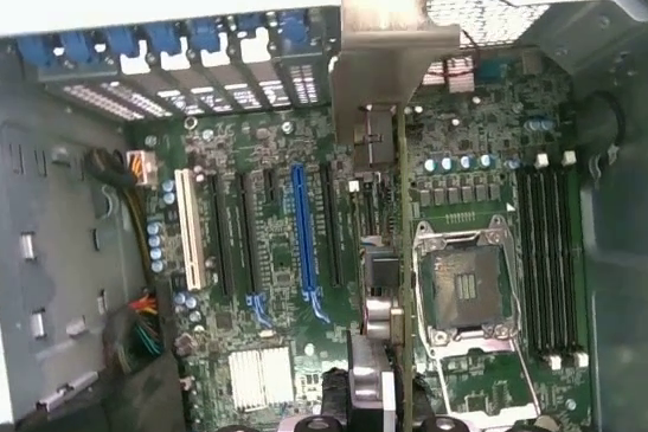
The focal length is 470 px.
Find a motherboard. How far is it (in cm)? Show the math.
Location: (264, 218)
Opposite edges: (157, 282), (581, 245)
Size in pixels = √((581 - 157)² + (282 - 245)²) = 426 px
Real size ≈ 31.4 cm
Depth = focal length · real size / size in pixels = 470 · 31.4 / 426 = 34.6 cm
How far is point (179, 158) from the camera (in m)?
0.341
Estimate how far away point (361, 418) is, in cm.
11.3
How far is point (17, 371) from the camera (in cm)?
20.8
